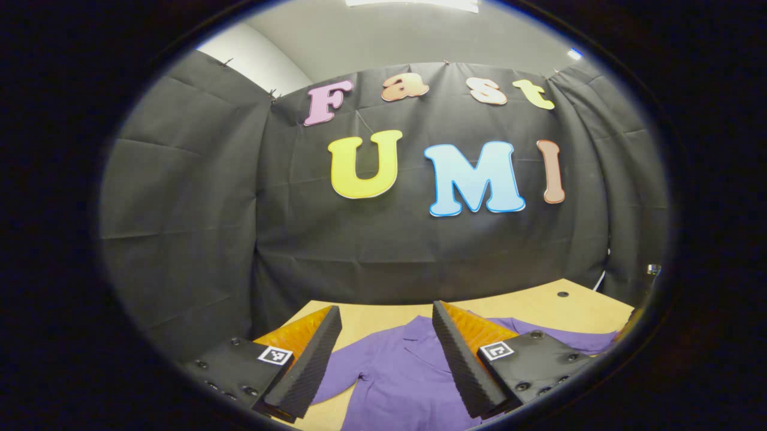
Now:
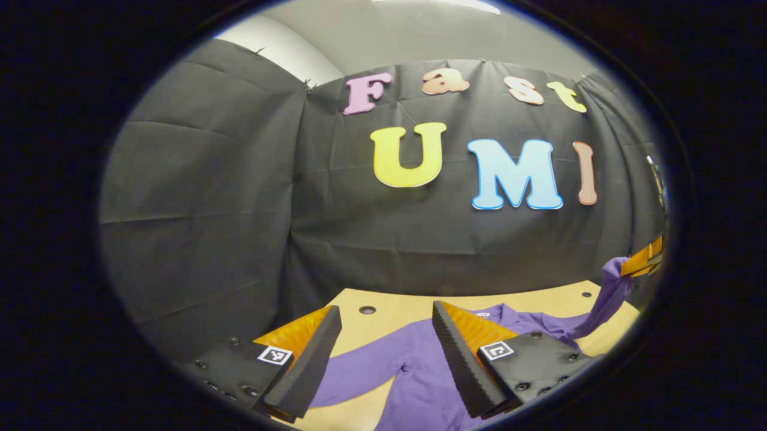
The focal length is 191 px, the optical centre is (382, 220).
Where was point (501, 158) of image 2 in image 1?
[459, 163]
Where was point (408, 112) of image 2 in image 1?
[366, 120]
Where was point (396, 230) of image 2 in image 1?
[355, 241]
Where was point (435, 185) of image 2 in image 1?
[392, 194]
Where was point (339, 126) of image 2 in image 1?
[299, 138]
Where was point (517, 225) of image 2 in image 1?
[477, 230]
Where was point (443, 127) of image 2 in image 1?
[399, 134]
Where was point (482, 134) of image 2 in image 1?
[439, 139]
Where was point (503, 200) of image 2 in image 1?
[461, 206]
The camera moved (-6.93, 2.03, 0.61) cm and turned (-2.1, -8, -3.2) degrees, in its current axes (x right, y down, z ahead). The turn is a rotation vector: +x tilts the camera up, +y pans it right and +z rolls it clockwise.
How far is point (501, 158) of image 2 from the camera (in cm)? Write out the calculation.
Match in image 1: (459, 163)
Lens distortion: too large to triangulate
Depth by eye ~ 65.5 cm
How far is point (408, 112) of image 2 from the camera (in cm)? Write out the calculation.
Match in image 1: (366, 120)
Lens distortion: too large to triangulate
Depth by eye ~ 85.2 cm
